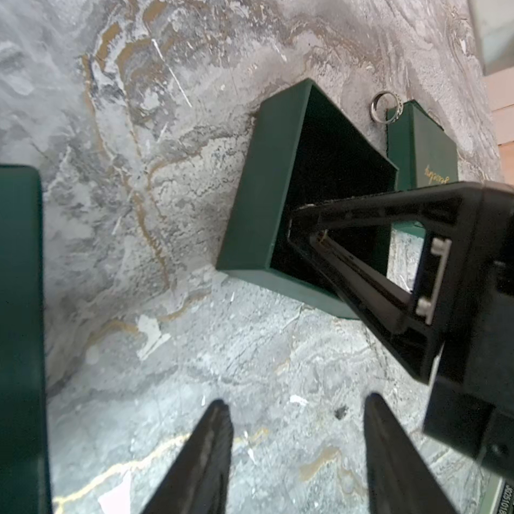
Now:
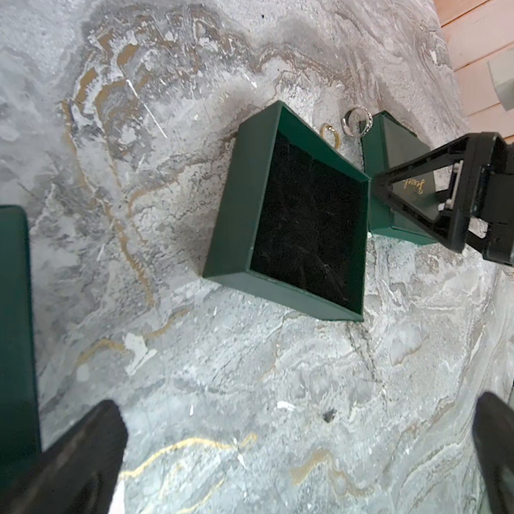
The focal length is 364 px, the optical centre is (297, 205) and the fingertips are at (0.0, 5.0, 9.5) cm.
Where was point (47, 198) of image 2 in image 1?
[62, 161]
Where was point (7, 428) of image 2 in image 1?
[12, 420]
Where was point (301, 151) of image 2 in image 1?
[328, 134]
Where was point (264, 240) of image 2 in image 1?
[285, 230]
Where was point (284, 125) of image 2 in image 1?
[313, 105]
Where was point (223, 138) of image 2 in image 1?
[250, 113]
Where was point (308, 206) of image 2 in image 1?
[331, 195]
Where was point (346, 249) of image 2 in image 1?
[367, 243]
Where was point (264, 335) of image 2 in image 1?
[281, 326]
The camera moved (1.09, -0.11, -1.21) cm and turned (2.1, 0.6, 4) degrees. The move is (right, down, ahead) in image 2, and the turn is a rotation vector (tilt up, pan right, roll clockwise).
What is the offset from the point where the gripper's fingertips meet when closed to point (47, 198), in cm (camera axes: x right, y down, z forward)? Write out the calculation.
Match in image 1: (62, 161)
Lens distortion: small
Corrected for the turn = (62, 161) rotated by (-2.1, -0.6, -4) degrees = (55, 191)
Disparity in x = 55 − 47 = 8 px, too small to triangulate
Estimated depth ≈ 12.5 cm
Right of the camera = (x − centre x) × depth / focal length = (47 − 297) × 12.5 / 364 = -8.6 cm
Down from the camera = (y − centre y) × depth / focal length = (198 − 205) × 12.5 / 364 = -0.2 cm
From the fingertips = (right, down, depth) − fingertips = (-8.6, -0.2, 12.5) − (0.0, 5.0, 9.5) = (-8.6, -5.2, 3.0) cm
If I closed now, would that point be between the fingertips? no
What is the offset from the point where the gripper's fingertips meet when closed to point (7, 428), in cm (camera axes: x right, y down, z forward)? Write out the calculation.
Match in image 1: (12, 420)
Lens distortion: small
Corrected for the turn = (12, 420) rotated by (-2.1, -0.6, -4) degrees = (16, 461)
Disparity in y = 461 − 428 = 33 px
Pixels from centre = 461 − 205 = 256 px
Depth = (focal length × move down − pixels from centre × move ahead) / disparity = (364 × (-0.11) − 256 × (-1.21)) / 33 = (-40.04 − (-309.76)) / 33 = 269.72 / 33 = 8.2 cm
Right of the camera ≈ -6.5 cm
Down from the camera ≈ 4.7 cm
From the fingertips = (right, down, depth) − fingertips = (-6.5, 4.7, 8.2) − (0.0, 5.0, 9.5) = (-6.5, -0.3, -1.3) cm
If I closed now, would that point be between the fingertips? no
